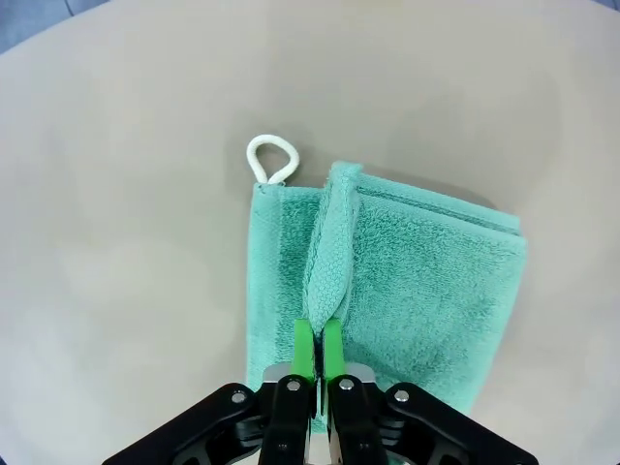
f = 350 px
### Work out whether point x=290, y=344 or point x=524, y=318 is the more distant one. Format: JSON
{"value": "point x=524, y=318"}

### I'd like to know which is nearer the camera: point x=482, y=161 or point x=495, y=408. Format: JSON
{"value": "point x=482, y=161"}

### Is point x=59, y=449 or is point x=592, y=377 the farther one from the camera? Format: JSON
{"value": "point x=59, y=449"}

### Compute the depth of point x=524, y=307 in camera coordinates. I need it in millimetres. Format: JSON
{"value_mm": 224}

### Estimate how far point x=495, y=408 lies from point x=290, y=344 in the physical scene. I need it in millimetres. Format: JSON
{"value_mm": 205}

